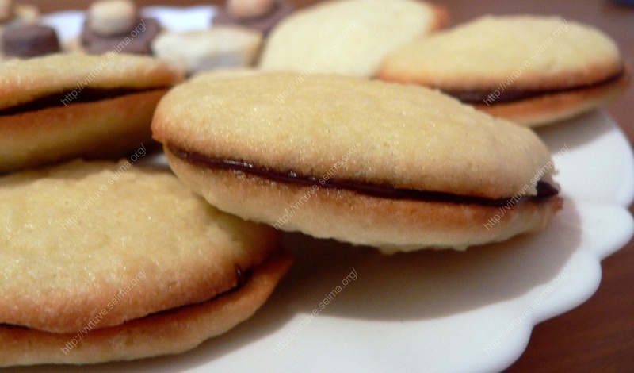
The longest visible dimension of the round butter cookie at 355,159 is 6.2cm.
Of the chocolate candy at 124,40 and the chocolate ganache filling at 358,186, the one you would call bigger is the chocolate ganache filling.
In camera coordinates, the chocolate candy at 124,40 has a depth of 23.7cm.
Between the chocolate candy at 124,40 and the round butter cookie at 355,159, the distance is 13.6cm.
